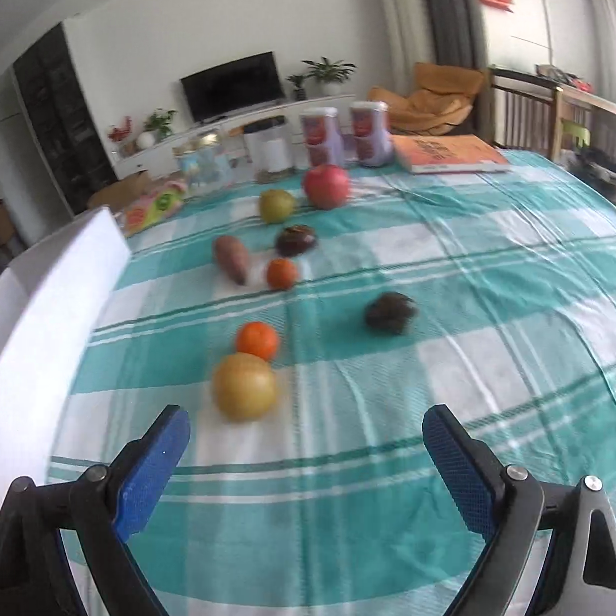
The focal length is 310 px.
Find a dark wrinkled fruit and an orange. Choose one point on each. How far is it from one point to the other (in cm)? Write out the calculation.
Dark wrinkled fruit: at (389, 313), depth ≈ 23.0 cm
Orange: at (256, 338), depth ≈ 23.6 cm
Difference in the image plane ≈ 10.4 cm
Depth difference = 23.6 - 23.0 = 0.6 cm
Straight-line distance = sqrt(difference in the image plane^2 + depth difference^2) = sqrt(10.4^2 + 0.6^2) = 10.4 cm
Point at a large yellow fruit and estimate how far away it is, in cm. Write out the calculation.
Location: (243, 381)
Edges: (233, 354), (254, 418)
Span in pixels = sqrt((254 - 233)^2 + (418 - 354)^2) = 67 px
Actual span ≈ 4.5 cm
Depth = focal length * actual span / span in pixels = 310 * 4.5 / 67 = 20.8 cm
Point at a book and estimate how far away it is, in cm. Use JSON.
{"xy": [462, 153], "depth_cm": 44.0}
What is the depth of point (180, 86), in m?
2.020
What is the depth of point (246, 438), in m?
0.205
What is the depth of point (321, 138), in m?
0.448
